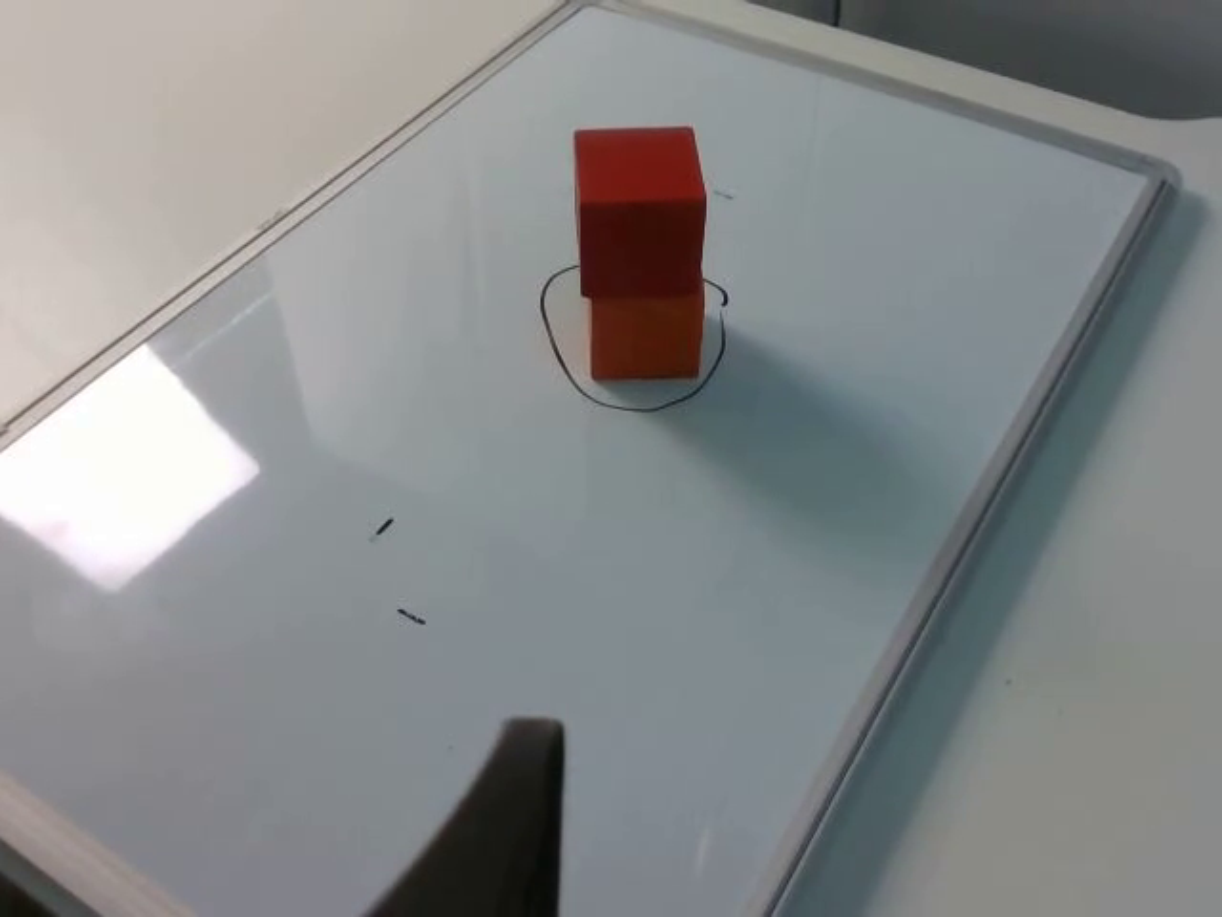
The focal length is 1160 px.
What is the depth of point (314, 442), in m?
0.511
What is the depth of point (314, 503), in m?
0.488
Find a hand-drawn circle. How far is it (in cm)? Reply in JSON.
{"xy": [673, 402], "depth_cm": 52.3}
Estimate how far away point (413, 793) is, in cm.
40.3
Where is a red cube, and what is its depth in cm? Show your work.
Pixel: (638, 172)
Endpoints: (638, 128), (644, 294)
Apparent size = √((644 − 638)² + (294 − 128)²) = 166 px
True size ≈ 6.7 cm
Distance from the camera = focal length × true size ÷ apparent size = 1160 × 6.7 ÷ 166 = 46.8 cm
